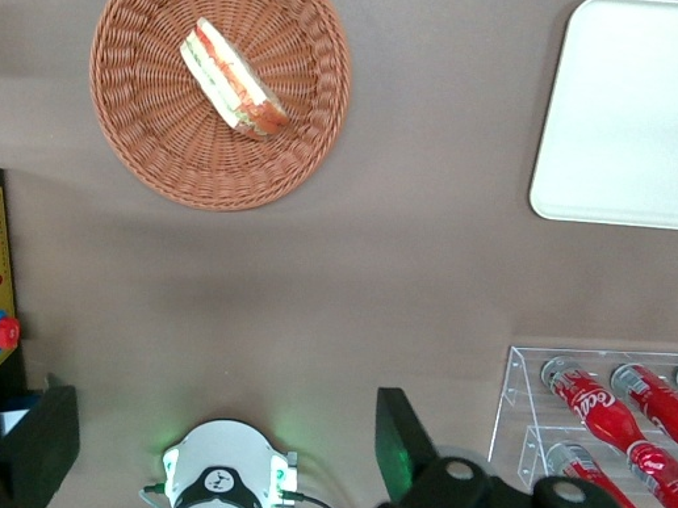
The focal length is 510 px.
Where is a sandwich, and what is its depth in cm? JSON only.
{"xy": [235, 80], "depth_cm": 52.1}
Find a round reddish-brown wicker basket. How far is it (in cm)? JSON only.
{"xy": [149, 134], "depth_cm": 62.4}
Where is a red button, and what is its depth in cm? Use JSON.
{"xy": [7, 332], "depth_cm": 64.9}
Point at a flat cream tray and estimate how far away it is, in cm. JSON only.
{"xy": [620, 108], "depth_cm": 61.5}
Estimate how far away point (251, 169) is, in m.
0.633
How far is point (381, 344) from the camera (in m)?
0.715
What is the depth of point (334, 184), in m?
0.652
